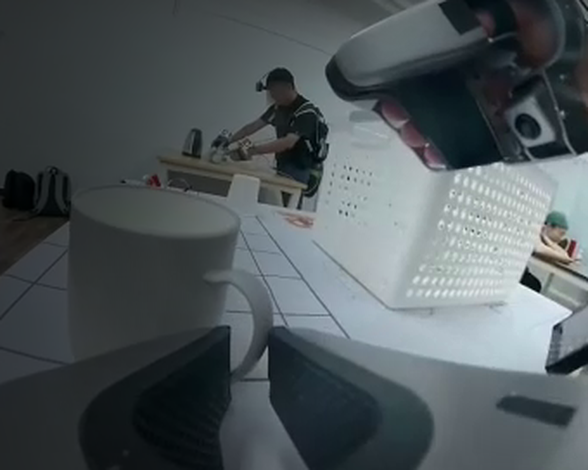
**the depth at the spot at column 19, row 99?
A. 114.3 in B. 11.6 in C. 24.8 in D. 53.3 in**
D

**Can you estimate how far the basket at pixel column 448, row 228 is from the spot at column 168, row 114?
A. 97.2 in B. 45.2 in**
A

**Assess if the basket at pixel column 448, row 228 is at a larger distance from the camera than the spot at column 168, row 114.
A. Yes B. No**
B

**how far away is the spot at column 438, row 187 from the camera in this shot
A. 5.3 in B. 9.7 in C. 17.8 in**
B

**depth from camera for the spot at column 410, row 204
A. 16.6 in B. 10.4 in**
B

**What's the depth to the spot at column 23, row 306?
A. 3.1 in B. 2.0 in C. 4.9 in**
C

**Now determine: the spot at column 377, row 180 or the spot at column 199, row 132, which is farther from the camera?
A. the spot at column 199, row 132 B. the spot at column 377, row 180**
A

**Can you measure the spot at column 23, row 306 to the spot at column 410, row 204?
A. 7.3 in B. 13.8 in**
B

